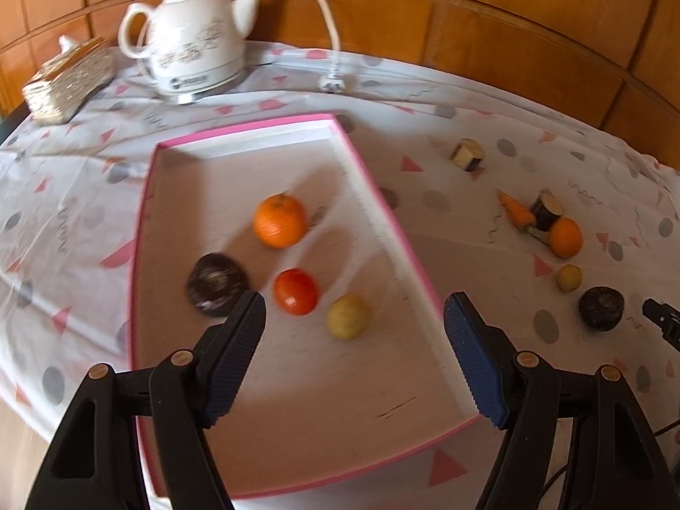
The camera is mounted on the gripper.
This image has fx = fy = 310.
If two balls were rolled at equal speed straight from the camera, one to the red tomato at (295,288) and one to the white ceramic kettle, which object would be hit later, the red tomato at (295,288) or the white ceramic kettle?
The white ceramic kettle.

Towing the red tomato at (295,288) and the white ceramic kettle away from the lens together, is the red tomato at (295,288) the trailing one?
Yes.

